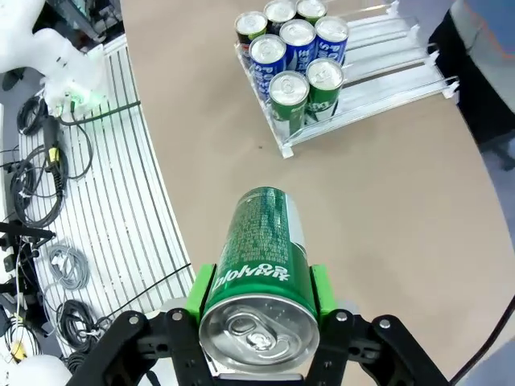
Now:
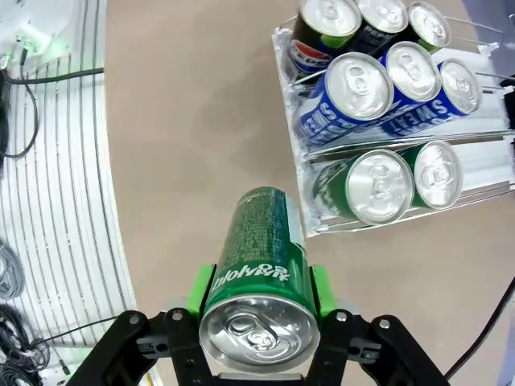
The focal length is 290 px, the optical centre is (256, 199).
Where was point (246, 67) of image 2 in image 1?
[225, 72]
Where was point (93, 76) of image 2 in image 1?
[129, 110]
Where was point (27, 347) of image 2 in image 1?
[92, 327]
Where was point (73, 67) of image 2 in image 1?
[112, 107]
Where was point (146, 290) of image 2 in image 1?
[185, 221]
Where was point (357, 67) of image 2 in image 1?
[264, 41]
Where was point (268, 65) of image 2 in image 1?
[237, 68]
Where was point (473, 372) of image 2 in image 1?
[481, 261]
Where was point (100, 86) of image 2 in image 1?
[135, 117]
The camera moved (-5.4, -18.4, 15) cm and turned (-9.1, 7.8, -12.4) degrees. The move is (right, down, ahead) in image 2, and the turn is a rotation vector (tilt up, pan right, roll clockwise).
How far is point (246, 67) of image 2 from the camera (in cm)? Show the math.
Same point in image 1: (225, 72)
Lens distortion: too large to triangulate
Depth by eye ≈ 32.2 cm
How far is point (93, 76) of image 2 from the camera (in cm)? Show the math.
Same point in image 1: (129, 110)
Lens distortion: too large to triangulate
Depth by eye ≈ 43.8 cm
